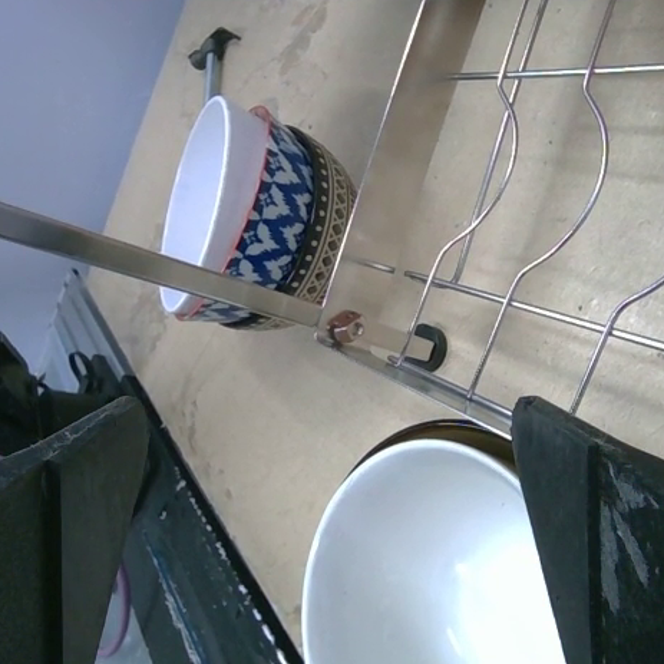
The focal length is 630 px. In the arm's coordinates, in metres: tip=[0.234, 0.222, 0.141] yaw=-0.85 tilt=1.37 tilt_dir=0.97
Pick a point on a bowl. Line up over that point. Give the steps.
Bowl: at (428, 605)
Going straight down, the gripper lands at: (479, 438)
Offset right in the image ≈ -0.063 m
Offset up in the image ≈ -0.049 m
Image right, in the arm's axes = (cos(yaw), sin(yaw)) = (cos(-0.85), sin(-0.85)) = (0.660, -0.751)
Image up, in the arm's axes = (-sin(yaw), cos(yaw)) = (0.751, 0.660)
Move = offset right × image right + offset up × image up = -0.063 × (0.660, -0.751) + (-0.049) × (0.751, 0.660) = (-0.078, 0.015) m
Target = tip + move = (0.234, 0.222) + (-0.078, 0.015) = (0.156, 0.237) m
Distance to move = √((-0.078)² + 0.015²) = 0.079 m
Lined up to begin with (within 0.02 m)? 0.079 ≥ 0.02, so no
